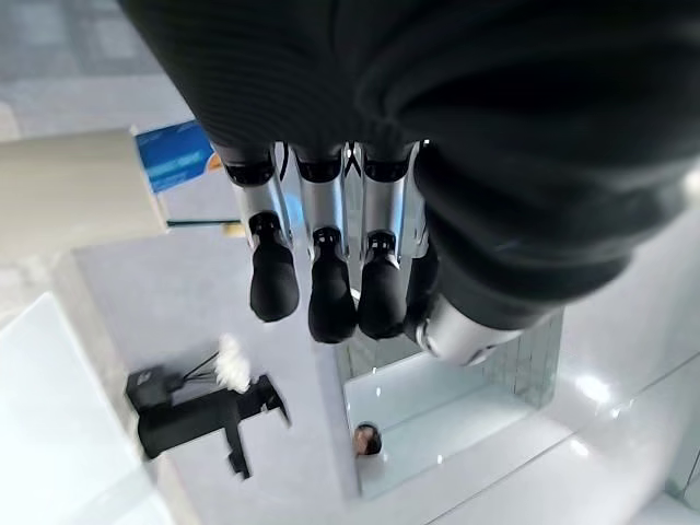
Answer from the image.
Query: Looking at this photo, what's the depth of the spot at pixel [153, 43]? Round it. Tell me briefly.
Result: Its depth is about 0.06 meters.
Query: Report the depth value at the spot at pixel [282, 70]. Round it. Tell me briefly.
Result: 0.06 meters.
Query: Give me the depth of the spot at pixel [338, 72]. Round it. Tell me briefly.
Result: That's 0.06 meters.
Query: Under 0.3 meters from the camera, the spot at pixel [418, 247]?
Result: yes
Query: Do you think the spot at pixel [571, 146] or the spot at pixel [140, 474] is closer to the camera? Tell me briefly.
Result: The spot at pixel [571, 146], I think.
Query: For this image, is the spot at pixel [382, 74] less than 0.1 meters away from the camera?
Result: yes
